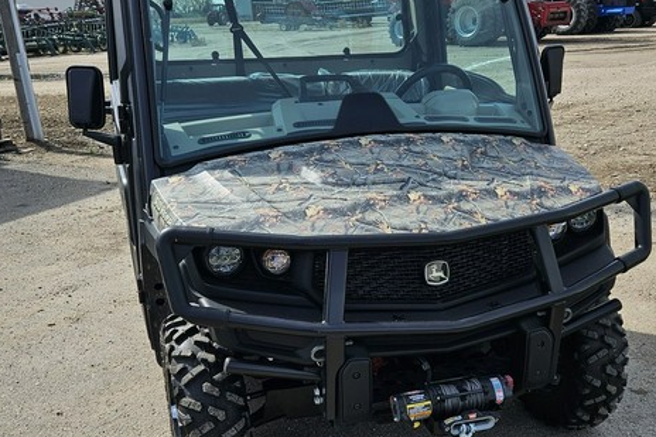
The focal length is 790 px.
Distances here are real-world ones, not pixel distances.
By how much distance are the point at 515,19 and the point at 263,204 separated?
71.1 inches

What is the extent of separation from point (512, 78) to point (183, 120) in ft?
5.25

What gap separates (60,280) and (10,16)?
7224 millimetres

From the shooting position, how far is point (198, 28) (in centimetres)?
364

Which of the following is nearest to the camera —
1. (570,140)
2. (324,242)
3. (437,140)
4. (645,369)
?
(324,242)

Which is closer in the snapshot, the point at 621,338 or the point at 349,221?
the point at 349,221

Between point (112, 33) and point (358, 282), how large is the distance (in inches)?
80.0

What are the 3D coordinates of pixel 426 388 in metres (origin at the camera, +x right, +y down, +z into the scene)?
(0.36, 0.62, 2.82)

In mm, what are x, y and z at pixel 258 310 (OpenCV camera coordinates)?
(-241, 320, 2736)

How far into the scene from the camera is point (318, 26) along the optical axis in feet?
12.5

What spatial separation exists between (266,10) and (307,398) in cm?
181

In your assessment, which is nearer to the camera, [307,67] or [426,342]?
[426,342]

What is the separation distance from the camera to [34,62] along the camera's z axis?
2610cm

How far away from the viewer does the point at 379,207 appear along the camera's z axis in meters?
2.85

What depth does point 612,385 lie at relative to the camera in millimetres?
3457

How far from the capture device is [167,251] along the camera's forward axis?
267cm

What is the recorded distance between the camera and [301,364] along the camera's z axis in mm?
2763

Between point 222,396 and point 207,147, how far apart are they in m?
1.07

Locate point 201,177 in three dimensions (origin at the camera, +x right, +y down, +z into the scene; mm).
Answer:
(-496, -158, 3169)

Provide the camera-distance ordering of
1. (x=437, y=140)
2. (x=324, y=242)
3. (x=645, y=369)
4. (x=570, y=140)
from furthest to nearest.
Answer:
1. (x=570, y=140)
2. (x=645, y=369)
3. (x=437, y=140)
4. (x=324, y=242)

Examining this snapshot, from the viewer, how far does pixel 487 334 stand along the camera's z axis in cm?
284

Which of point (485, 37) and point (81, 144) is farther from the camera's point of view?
point (81, 144)

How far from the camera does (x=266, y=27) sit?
12.4ft
